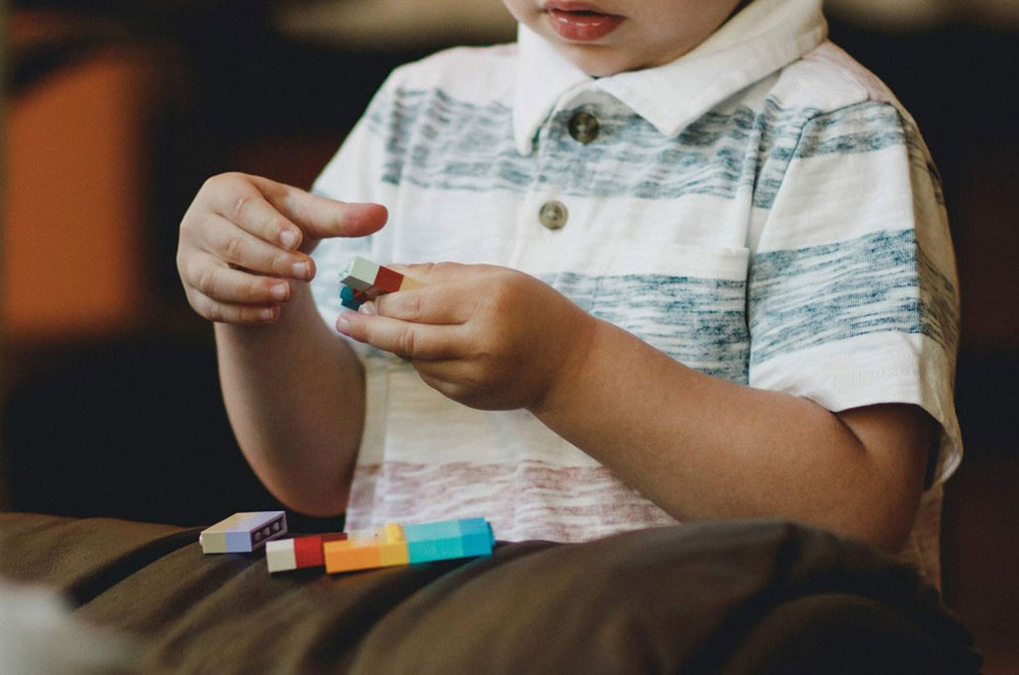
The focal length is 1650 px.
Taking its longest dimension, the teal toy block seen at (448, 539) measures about 3 centimetres.
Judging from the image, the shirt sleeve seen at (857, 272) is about 16 centimetres long.
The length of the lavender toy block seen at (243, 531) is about 3 centimetres.
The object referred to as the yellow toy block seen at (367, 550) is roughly 3 centimetres long.
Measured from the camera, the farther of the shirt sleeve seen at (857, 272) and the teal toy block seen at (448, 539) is the shirt sleeve.
